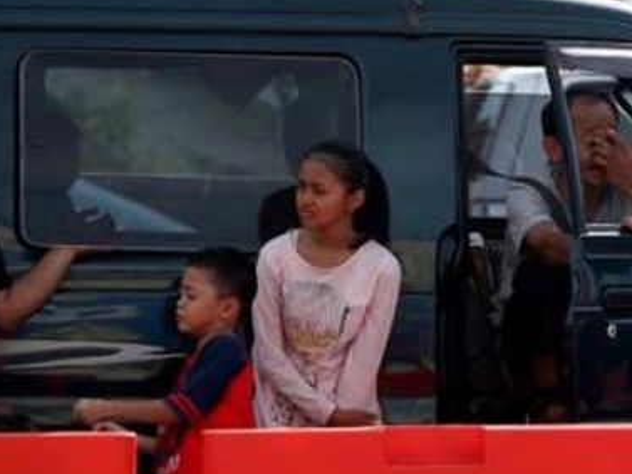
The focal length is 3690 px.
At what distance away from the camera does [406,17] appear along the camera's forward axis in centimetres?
1062

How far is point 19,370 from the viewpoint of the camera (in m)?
10.5

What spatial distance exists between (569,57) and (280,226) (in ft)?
3.16

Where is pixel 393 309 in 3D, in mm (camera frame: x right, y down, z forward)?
(218, 204, 10436)

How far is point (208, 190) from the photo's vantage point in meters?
10.6

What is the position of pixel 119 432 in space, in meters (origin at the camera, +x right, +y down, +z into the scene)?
(-0.53, 0.53, 9.87)

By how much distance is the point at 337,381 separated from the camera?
10.5 metres

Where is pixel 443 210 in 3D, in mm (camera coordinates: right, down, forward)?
(365, -77, 10583)

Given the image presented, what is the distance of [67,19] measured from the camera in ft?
34.4

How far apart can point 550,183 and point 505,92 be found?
5421mm

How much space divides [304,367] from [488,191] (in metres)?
2.83

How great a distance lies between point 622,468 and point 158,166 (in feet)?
5.18

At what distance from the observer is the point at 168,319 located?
10429 millimetres

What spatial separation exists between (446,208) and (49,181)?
114cm

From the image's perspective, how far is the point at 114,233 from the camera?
10.5 meters

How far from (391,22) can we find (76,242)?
111 cm

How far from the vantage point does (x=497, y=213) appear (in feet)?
41.9

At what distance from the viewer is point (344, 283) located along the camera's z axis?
10432mm
